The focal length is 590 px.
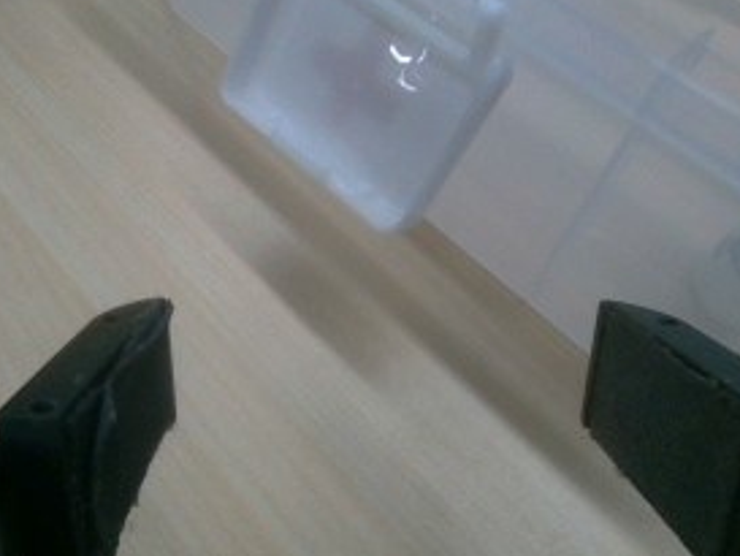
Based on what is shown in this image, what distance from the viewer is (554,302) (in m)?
0.196

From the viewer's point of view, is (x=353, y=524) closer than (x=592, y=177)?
Yes

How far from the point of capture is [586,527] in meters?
0.166

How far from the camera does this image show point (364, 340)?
18.6 cm

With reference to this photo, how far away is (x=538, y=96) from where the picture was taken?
0.236m

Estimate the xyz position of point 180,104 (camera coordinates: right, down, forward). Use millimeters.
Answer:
(-74, -68, 226)

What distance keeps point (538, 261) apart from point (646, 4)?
0.459 ft

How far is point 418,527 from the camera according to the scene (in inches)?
6.41

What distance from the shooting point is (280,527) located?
0.526ft

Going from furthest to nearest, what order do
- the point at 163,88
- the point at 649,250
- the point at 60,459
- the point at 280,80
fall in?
the point at 163,88 > the point at 649,250 > the point at 280,80 > the point at 60,459

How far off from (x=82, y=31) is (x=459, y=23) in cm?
19.3

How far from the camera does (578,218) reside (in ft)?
0.692

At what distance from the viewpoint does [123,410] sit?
7.4cm

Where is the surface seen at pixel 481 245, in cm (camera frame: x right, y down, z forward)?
(3.7, -1.1, 20.4)

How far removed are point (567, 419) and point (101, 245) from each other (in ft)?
0.528

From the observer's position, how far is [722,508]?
0.074 meters

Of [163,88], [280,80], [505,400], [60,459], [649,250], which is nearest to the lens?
[60,459]

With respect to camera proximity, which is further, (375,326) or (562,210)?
(562,210)

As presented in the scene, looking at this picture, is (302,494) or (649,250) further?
(649,250)

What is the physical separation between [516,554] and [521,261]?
9.1 centimetres

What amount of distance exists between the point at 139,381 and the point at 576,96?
8.29 inches

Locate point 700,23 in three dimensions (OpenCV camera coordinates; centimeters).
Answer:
(13.7, -10.6, 25.8)

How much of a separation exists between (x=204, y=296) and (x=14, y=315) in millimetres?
62
